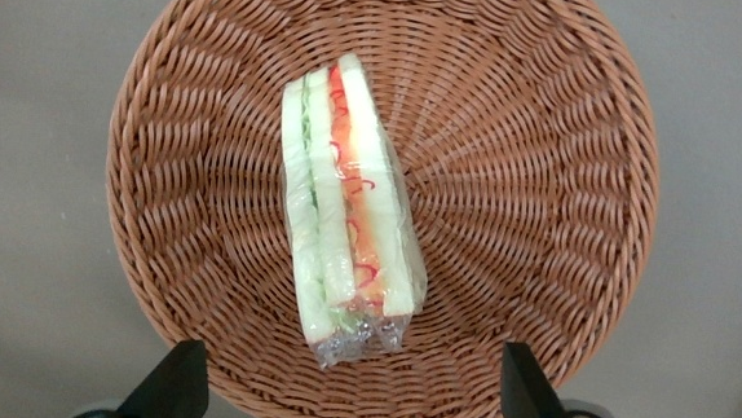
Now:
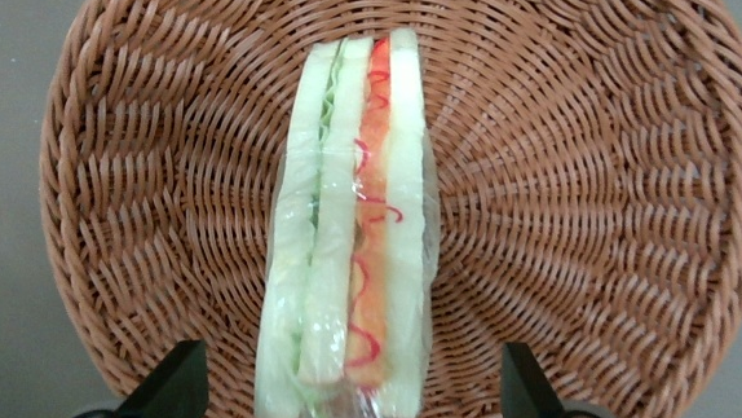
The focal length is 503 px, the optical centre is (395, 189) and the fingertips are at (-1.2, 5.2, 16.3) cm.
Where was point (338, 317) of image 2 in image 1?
[343, 254]
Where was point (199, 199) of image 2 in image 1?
[231, 224]
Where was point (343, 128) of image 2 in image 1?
[319, 136]
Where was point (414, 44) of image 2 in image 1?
[357, 63]
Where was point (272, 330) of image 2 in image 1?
[303, 279]
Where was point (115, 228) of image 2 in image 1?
[175, 260]
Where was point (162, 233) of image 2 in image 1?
[209, 258]
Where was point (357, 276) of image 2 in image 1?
[352, 231]
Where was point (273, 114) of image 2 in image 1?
[269, 144]
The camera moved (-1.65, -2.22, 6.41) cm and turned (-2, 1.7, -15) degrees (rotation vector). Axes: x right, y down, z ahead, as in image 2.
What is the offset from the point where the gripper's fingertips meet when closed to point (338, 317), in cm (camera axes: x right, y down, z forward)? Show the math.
In image 1: (343, 254)
Lens distortion: small
Without the rotation = (343, 254) rotated by (2, -1.7, 15) degrees = (315, 219)
Shift in y = 219 - 317 = -98 px
Pixels from centre = 219 - 189 = 30 px
Depth = (focal length × move down - pixels from centre × move ahead) / shift = (503 × (-2.22) - 30 × 6.41) / (-98) = (-1116.66 - 192.3) / (-98) = -1308.96 / (-98) = 13.4 cm
Right of the camera = (x - centre x) × depth / focal length = (338 - 395) × 13.4 / 503 = -1.5 cm
Down from the camera = (y - centre y) × depth / focal length = (317 - 189) × 13.4 / 503 = 3.4 cm
Offset = (right, down, depth) - fingertips = (-1.5, 3.4, 13.4) - (-1.2, 5.2, 16.3) = (-0.3, -1.8, -2.9) cm
If I closed now, would that point be between the fingertips? no
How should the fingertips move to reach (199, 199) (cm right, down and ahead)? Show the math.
In image 1: (231, 224)
Lens distortion: small
Without the rotation = (231, 224) rotated by (2, -1.7, 15) degrees = (213, 161)
Shift in y = 161 - 199 = -38 px
Pixels from centre = 161 - 189 = -28 px
Depth = (focal length × move down - pixels from centre × move ahead) / shift = (503 × (-2.22) - (-28) × 6.41) / (-38) = (-1116.66 - (-179.48)) / (-38) = -937.18 / (-38) = 24.7 cm
Right of the camera = (x - centre x) × depth / focal length = (199 - 395) × 24.7 / 503 = -9.6 cm
Down from the camera = (y - centre y) × depth / focal length = (199 - 189) × 24.7 / 503 = 0.5 cm
Offset = (right, down, depth) - fingertips = (-9.6, 0.5, 24.7) - (-1.2, 5.2, 16.3) = (-8.4, -4.7, 8.4) cm
If I closed now, would that point be between the fingertips? no
